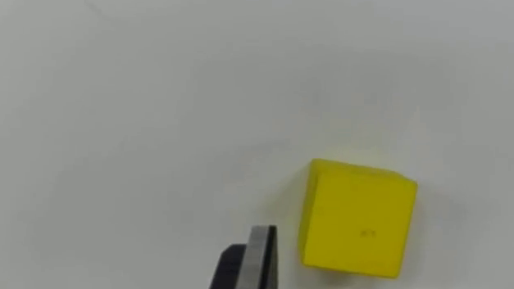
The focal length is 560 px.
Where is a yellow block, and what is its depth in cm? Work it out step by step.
Location: (357, 223)
Edge pixels: (346, 274), (365, 166)
Apparent size = √((365 − 346)² + (274 − 166)²) = 110 px
True size ≈ 5.4 cm
Depth = focal length × true size ÷ apparent size = 560 × 5.4 ÷ 110 = 27.5 cm
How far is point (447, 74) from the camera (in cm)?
31.4
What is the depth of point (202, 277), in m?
0.320
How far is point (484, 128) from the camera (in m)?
0.320
